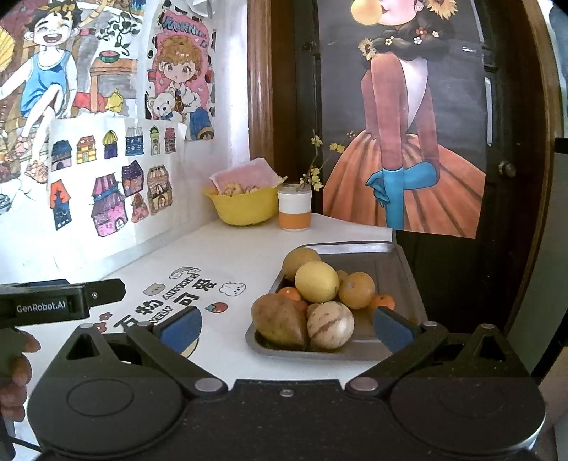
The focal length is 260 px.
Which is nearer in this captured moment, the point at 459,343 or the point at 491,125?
the point at 459,343

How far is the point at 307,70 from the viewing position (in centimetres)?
80.8

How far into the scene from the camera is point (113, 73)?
345 millimetres

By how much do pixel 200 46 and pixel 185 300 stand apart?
64.9 cm

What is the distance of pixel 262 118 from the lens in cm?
71.2

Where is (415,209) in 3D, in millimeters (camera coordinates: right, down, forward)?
(453, -126, 855)

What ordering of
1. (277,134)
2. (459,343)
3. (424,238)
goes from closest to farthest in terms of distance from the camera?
(459,343) → (277,134) → (424,238)

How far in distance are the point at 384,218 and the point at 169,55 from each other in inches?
33.61

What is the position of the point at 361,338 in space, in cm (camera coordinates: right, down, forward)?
(8.4, 10.5, 27.7)

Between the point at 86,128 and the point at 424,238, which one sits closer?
the point at 86,128

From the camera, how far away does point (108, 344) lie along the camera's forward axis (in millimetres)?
69

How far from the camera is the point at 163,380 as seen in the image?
0.174 feet

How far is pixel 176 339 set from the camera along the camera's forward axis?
9.7 cm

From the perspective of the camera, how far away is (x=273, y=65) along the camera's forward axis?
667 millimetres

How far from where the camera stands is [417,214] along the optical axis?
859mm

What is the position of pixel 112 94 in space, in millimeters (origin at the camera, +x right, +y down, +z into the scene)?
(-332, -287, 362)

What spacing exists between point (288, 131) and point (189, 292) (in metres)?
0.661

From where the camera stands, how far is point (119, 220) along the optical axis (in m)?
0.435

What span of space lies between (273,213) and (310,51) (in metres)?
0.640

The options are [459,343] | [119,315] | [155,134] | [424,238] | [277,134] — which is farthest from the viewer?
[424,238]

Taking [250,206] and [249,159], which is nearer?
[250,206]

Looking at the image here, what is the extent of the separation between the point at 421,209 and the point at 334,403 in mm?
937

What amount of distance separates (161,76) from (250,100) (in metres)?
0.300
